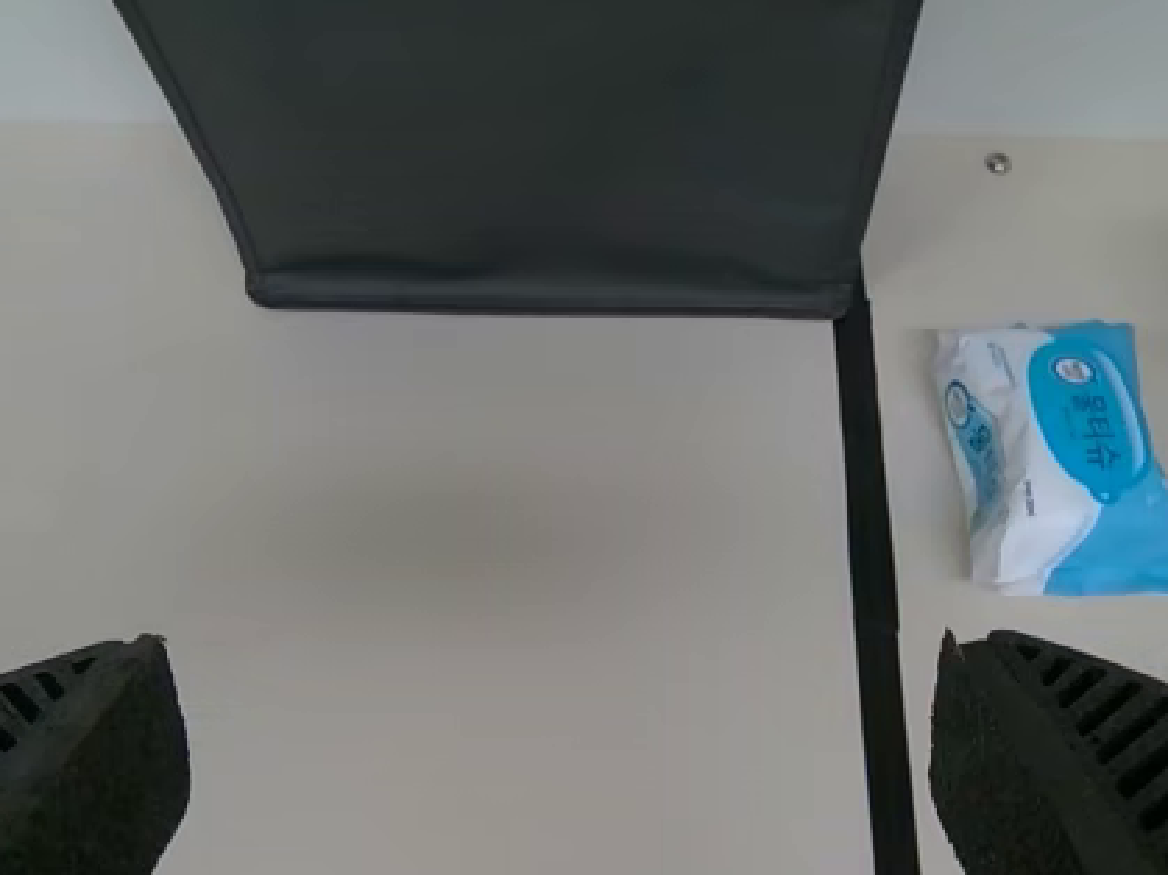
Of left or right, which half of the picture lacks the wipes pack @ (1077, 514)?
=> Left
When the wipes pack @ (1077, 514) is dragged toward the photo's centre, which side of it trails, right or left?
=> Right
